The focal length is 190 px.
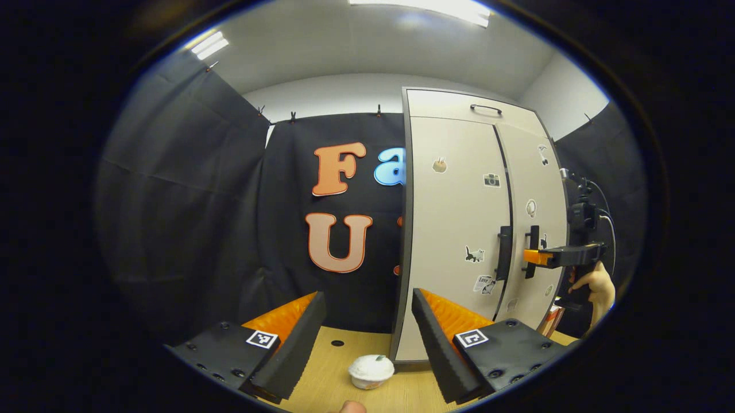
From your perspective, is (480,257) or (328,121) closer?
(480,257)

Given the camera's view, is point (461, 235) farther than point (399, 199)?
No

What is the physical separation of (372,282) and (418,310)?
0.831 meters

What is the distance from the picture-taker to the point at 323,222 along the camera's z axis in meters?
0.930

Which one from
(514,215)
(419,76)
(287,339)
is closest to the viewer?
(287,339)

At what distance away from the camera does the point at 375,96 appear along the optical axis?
1457 mm

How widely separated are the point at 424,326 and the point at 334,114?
1.244m

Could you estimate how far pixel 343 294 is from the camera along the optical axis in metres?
0.890

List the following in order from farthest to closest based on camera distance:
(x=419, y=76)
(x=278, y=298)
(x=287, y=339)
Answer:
1. (x=419, y=76)
2. (x=278, y=298)
3. (x=287, y=339)

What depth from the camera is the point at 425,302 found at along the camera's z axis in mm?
118

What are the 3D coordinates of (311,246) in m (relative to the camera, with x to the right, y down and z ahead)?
(-0.291, 0.225, 0.925)

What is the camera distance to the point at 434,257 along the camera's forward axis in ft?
1.296

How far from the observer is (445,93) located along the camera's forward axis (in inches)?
18.25

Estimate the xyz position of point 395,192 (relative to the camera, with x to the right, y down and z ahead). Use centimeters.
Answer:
(14.9, -9.6, 91.4)

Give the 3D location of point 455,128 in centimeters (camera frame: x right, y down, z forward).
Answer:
(25.4, -26.3, 43.4)

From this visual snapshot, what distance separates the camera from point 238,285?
0.655 meters

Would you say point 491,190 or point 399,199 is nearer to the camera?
point 491,190

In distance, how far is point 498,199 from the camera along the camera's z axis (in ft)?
1.266

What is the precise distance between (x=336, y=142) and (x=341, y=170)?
0.201m

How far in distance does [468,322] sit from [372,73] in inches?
92.25

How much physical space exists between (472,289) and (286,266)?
3.027ft

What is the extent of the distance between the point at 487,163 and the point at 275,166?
1047 millimetres

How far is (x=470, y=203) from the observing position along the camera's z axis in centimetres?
39.9
